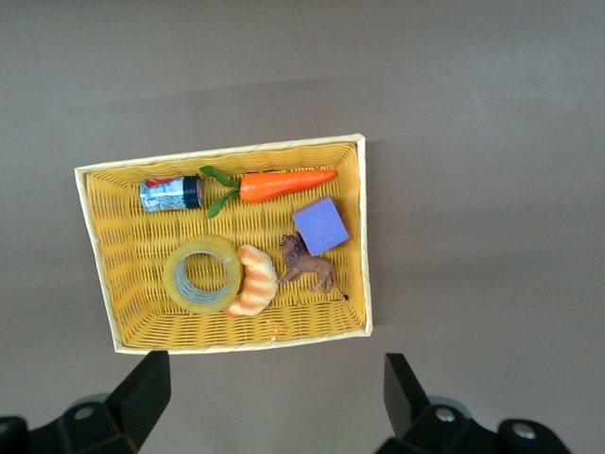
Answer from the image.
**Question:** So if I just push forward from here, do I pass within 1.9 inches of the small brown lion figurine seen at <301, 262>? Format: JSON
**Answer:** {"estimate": true}

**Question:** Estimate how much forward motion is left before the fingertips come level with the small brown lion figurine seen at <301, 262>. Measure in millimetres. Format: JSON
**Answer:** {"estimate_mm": 380}

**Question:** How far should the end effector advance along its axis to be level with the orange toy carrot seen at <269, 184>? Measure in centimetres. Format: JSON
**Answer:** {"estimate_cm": 37.1}

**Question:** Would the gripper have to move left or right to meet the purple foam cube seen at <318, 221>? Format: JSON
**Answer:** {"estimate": "right"}

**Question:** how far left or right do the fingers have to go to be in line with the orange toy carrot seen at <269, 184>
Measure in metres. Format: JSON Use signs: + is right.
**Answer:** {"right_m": -0.036}

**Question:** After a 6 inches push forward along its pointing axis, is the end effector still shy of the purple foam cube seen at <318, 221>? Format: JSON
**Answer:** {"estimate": true}

